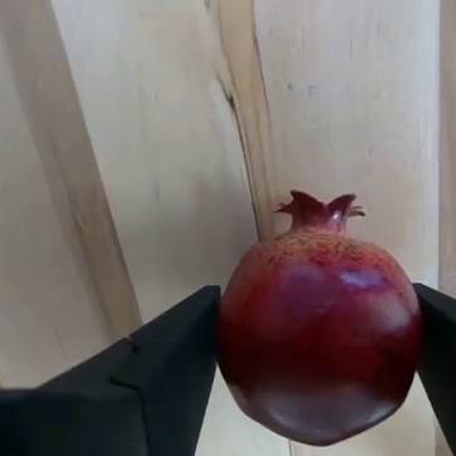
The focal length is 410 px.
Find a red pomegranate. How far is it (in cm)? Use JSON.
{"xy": [319, 331], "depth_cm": 7.6}
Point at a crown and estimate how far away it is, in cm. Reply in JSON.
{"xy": [317, 209], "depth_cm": 9.9}
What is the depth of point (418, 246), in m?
0.126
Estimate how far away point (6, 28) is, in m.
0.090
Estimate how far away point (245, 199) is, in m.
0.112
